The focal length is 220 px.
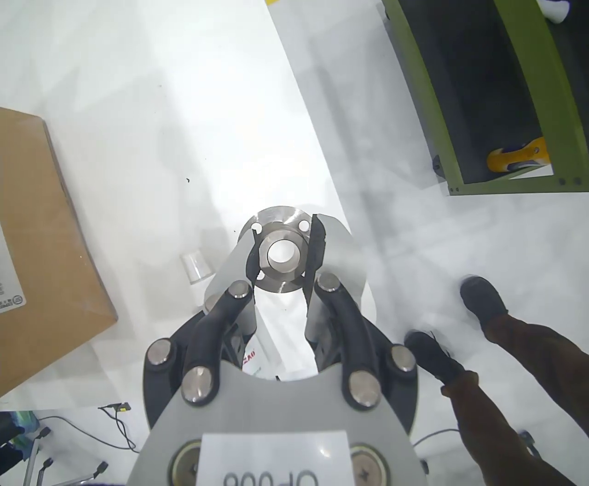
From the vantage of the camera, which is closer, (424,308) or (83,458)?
(424,308)

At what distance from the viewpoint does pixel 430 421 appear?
83.7 centimetres

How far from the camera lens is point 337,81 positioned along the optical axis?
0.717 m

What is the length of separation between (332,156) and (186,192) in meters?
0.655

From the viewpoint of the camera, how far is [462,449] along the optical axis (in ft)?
2.764

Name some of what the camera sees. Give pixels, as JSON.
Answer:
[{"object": "green rack", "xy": [414, 91]}, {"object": "metal flange", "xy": [276, 222]}]

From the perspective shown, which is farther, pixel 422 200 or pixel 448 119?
pixel 422 200

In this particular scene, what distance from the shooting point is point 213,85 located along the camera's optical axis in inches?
7.11

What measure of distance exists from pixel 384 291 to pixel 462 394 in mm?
389

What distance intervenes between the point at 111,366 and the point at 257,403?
303 millimetres

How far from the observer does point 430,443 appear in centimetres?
86.1

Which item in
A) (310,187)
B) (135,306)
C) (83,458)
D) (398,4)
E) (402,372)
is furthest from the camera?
(83,458)

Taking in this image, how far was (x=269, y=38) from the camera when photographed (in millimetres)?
167

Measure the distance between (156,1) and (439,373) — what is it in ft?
3.622

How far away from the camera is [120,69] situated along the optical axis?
191mm

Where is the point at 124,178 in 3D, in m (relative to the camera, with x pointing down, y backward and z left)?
(-0.057, -0.209, 0.154)

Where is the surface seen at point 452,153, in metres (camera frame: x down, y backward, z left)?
(-0.227, -0.566, -0.459)

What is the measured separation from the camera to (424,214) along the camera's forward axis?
73.8cm
